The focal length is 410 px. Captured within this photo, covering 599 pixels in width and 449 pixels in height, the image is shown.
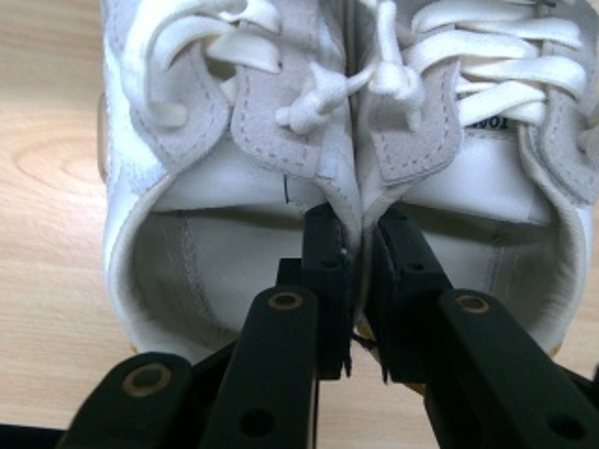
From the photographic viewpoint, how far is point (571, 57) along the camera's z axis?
0.300ft

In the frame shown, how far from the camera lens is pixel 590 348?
0.634 feet

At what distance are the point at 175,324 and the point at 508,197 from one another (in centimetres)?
9.9

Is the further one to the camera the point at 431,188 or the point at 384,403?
the point at 384,403

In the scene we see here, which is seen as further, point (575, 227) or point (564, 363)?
point (564, 363)

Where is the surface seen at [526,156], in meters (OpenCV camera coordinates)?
(0.052, -0.016, 0.090)

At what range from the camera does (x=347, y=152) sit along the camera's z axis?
9.1cm

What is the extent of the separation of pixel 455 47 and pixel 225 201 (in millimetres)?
64

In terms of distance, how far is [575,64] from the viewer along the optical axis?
3.50 inches

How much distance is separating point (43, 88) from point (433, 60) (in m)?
0.16

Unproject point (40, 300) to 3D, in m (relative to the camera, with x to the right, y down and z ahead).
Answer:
(-0.125, 0.037, 0.202)

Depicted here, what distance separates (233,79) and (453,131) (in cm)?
5.0

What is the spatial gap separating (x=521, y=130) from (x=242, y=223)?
0.09m

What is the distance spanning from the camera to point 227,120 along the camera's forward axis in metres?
0.09

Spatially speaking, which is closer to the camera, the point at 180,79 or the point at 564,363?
the point at 180,79

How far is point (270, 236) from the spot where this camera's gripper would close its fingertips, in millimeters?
36

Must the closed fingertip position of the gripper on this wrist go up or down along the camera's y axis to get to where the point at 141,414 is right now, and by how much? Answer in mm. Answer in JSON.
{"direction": "down", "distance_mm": 18}

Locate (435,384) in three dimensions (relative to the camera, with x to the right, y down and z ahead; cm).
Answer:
(2.4, 2.9, 7.2)

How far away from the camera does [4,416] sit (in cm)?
22.4

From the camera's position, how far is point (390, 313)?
0.253 feet

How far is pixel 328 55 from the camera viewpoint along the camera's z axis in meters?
0.09

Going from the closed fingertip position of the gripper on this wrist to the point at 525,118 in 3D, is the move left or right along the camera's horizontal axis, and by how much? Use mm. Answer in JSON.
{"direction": "right", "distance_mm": 37}

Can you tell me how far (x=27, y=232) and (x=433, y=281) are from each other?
0.19 m

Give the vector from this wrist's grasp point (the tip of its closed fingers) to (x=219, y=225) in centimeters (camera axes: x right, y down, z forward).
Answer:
(-4.1, -0.6, 2.5)

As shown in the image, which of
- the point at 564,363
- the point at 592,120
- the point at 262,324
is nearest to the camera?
the point at 262,324

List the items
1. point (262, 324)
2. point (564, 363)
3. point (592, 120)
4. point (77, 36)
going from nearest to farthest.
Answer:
1. point (262, 324)
2. point (592, 120)
3. point (77, 36)
4. point (564, 363)

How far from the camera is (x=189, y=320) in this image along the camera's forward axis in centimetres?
13.2
